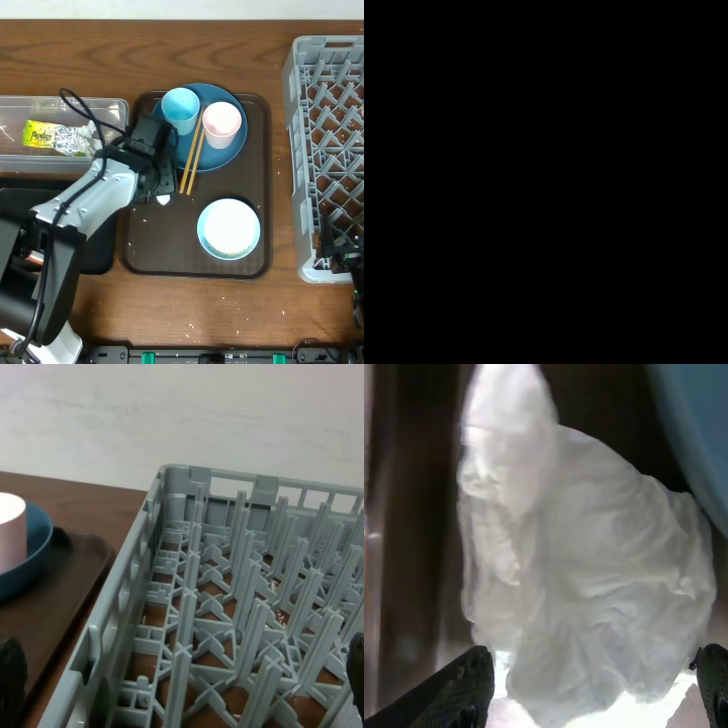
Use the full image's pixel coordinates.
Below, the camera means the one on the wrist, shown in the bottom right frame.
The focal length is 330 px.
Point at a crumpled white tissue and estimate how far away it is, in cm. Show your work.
Location: (579, 567)
Endpoints: (463, 548), (711, 537)
Span in the image = sqrt((711 - 463)^2 + (548 - 537)^2) = 248 px
Actual span ≈ 7.2 cm
Depth = focal length * actual span / span in the image = 330 * 7.2 / 248 = 9.6 cm
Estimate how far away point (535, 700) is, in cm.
8.6
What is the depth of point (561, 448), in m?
0.089
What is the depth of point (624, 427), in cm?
9.9
